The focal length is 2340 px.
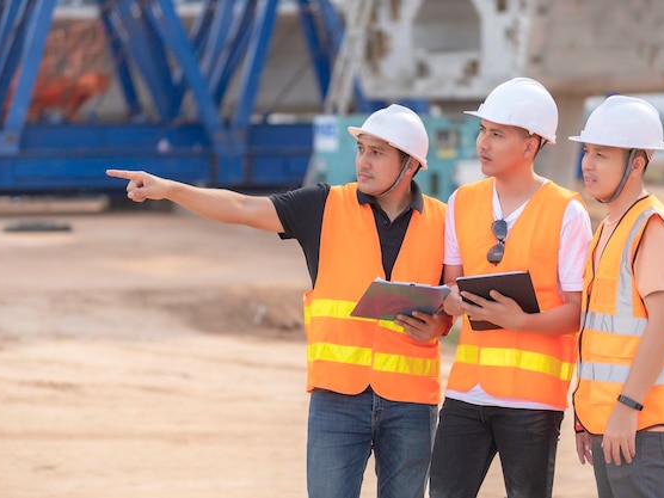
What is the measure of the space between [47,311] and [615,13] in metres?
13.8

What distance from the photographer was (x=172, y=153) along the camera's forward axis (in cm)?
4228

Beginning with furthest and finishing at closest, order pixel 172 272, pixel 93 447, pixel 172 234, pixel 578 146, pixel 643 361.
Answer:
pixel 578 146 > pixel 172 234 > pixel 172 272 > pixel 93 447 > pixel 643 361

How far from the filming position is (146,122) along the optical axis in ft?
146

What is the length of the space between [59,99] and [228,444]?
34.5 meters

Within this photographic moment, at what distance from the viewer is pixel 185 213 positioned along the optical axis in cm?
4402

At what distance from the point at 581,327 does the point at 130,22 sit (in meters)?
36.9

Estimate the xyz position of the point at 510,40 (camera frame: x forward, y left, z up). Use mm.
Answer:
(33208, -2529, 2961)

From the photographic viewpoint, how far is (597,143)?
7237mm

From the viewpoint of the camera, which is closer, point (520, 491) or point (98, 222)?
point (520, 491)

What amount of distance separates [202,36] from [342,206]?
4157cm

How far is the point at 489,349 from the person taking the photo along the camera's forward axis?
25.3 ft

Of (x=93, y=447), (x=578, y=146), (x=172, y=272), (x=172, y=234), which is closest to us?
(x=93, y=447)

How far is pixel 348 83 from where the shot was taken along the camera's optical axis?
1556 inches

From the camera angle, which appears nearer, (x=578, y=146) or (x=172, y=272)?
(x=172, y=272)

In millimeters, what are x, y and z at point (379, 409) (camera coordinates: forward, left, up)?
(7883, -159, -538)

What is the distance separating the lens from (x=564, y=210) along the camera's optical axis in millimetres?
7703

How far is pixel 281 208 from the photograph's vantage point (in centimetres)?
809

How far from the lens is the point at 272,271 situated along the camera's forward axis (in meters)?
28.1

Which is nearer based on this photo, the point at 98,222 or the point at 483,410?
the point at 483,410

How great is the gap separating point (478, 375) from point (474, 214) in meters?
0.56

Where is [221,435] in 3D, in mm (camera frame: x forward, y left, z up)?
(14744, 694, -1171)

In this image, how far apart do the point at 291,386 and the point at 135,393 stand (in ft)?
4.45
